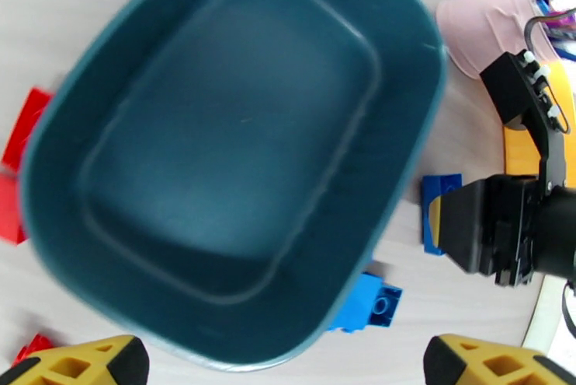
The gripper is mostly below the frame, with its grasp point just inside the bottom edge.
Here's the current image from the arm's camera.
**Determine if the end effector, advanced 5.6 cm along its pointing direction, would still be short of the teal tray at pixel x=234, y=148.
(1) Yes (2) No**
(1)

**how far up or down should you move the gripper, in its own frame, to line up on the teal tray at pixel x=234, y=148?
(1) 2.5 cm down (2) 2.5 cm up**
(2)

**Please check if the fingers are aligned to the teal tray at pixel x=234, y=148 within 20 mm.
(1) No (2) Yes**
(1)

